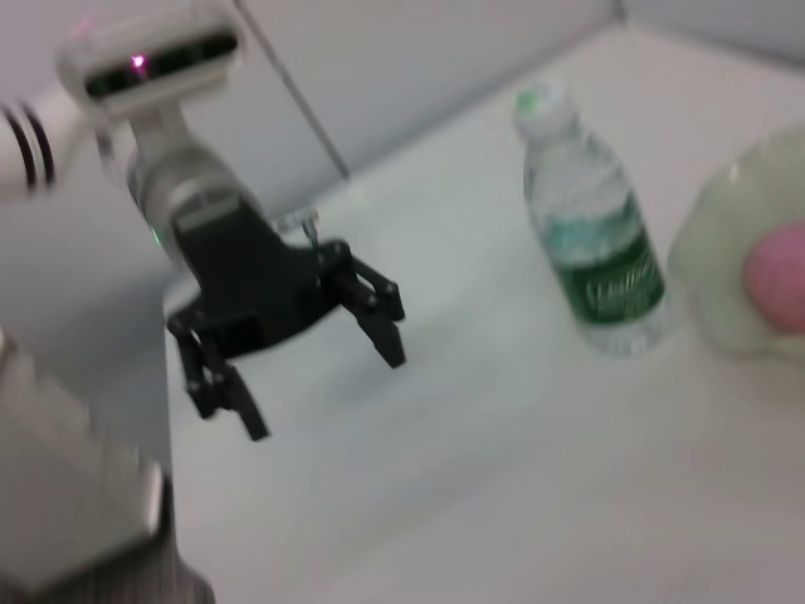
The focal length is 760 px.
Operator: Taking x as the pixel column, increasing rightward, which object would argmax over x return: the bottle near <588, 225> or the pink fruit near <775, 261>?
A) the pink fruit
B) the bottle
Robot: A
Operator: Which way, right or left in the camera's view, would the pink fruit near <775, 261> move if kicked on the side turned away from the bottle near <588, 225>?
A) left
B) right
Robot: A
